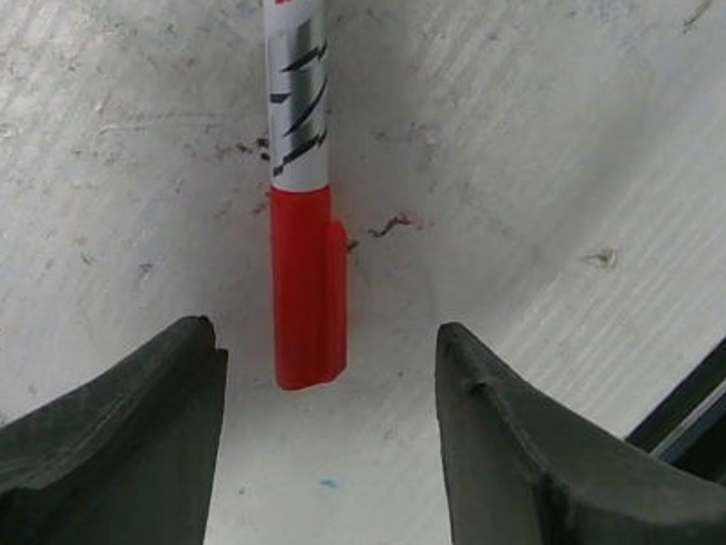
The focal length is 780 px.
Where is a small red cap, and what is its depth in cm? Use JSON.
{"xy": [308, 238], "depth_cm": 13.9}
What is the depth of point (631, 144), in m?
0.148
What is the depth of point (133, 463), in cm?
9.2
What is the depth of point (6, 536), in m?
0.060
